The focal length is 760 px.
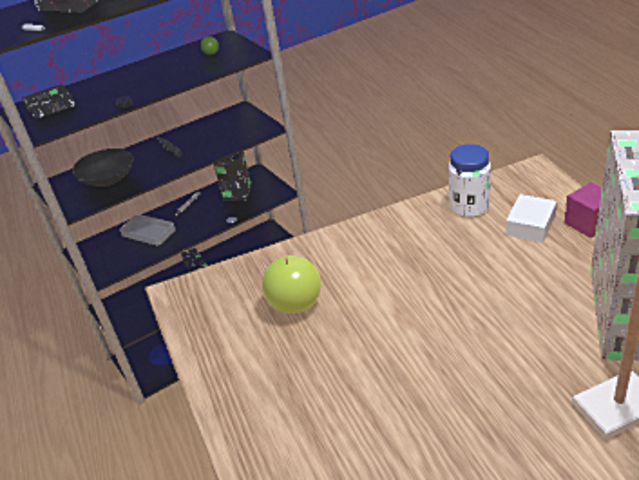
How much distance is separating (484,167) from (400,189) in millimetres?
1771

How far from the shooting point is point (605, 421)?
0.786m

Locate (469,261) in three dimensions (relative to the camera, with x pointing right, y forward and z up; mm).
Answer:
(211, 1049, -30)

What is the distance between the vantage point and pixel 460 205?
1116mm

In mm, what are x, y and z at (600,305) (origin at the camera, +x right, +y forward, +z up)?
(345, 901, -79)

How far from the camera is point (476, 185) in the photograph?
3.572 feet

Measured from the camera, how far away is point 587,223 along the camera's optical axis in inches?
41.17

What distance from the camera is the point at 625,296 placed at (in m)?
0.808

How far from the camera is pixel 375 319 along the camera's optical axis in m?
0.982

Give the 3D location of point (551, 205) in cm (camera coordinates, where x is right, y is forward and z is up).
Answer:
(33.6, 108.0, 5.1)

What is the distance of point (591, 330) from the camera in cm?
91.4

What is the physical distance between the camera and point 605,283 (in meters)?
0.864

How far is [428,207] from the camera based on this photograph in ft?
3.812
